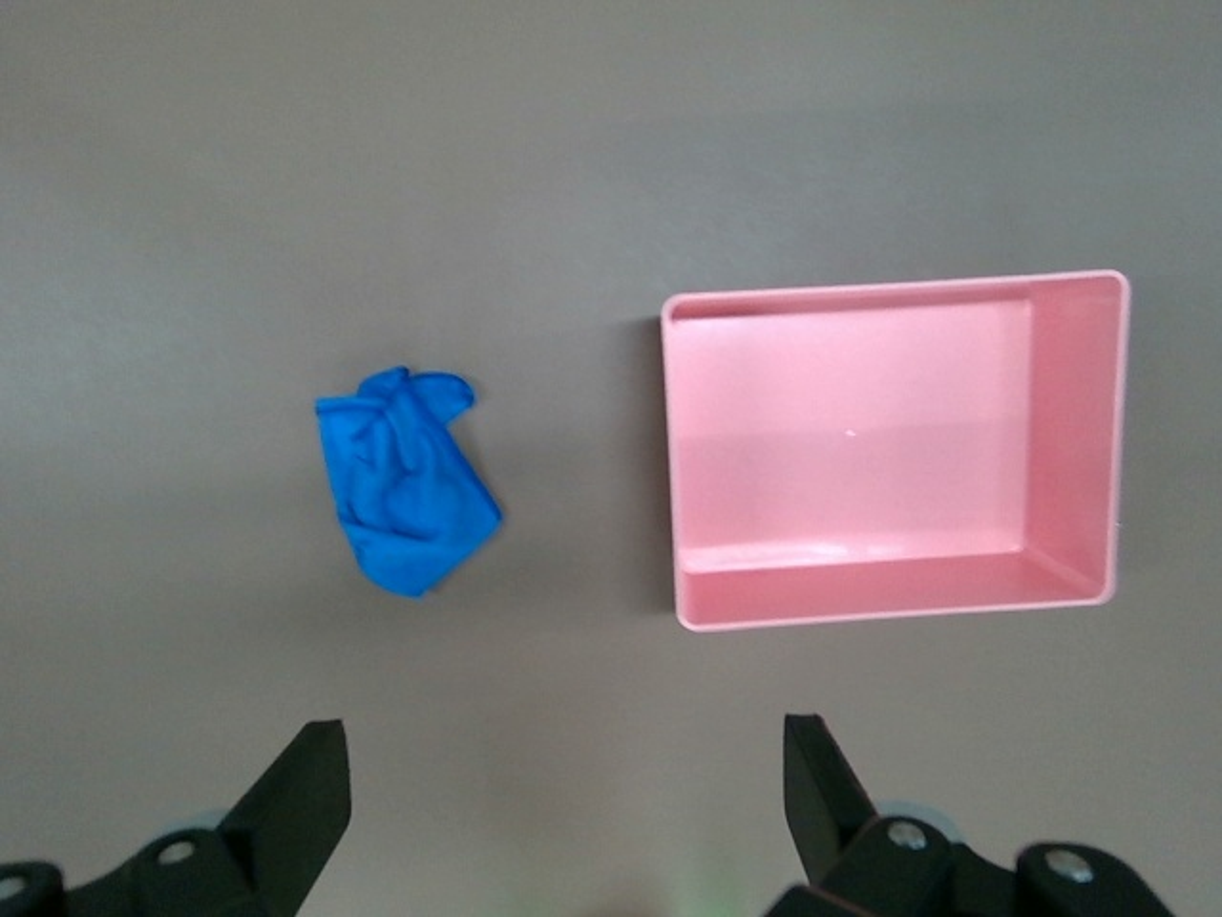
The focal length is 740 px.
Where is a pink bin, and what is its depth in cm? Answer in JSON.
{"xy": [888, 449], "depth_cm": 61.6}
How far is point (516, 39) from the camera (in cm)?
56.4
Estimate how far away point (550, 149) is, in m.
0.578
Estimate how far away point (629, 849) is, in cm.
68.3
